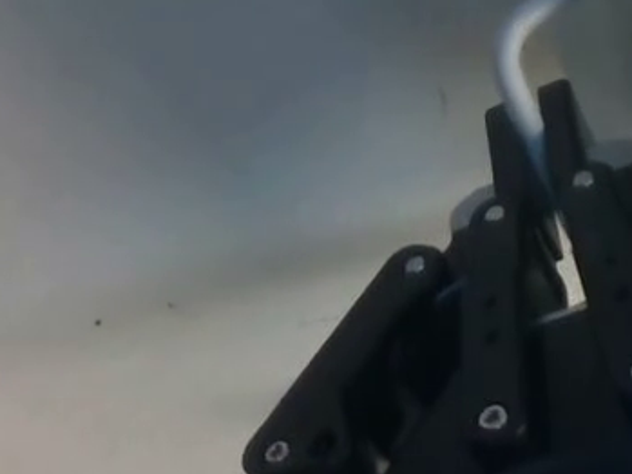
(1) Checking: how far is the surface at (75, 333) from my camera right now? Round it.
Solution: 51 cm
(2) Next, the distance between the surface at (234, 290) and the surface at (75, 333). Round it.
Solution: 8 cm
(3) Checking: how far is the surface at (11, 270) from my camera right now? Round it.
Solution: 49 cm
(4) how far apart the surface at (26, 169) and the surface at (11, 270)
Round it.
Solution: 5 cm
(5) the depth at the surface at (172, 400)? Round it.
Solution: 54 cm
